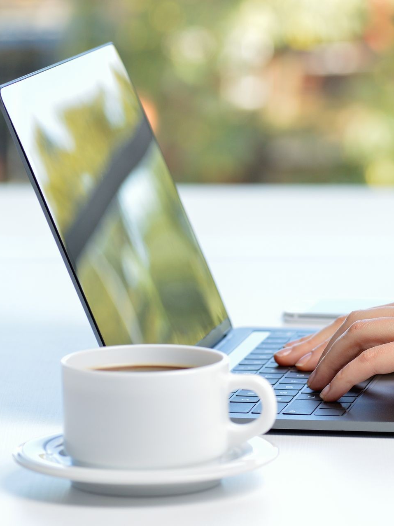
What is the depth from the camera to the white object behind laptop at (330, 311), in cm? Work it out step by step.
Opposite edges: (282, 318), (391, 301)
Actual size across the line of sight ≈ 8.9 cm
Size in the image = √((391 − 282)² + (318 − 301)²) = 110 px
Focal length ≈ 2330 px
Distance = focal length × actual size / size in the image = 2330 × 8.9 / 110 = 188.5 cm
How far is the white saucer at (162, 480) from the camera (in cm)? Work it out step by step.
Opposite edges: (13, 455), (277, 457)
Actual size across the line of sight ≈ 14.7 cm
Size in the image = √((277 − 13)² + (457 − 455)²) = 264 px
Distance = focal length × actual size / size in the image = 2330 × 14.7 / 264 = 129.7 cm
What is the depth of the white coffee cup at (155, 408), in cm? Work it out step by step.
Opposite edges: (62, 406), (277, 406)
Actual size across the line of sight ≈ 11.9 cm
Size in the image = 277 − 62 = 215 px
Distance = focal length × actual size / size in the image = 2330 × 11.9 / 215 = 129.0 cm
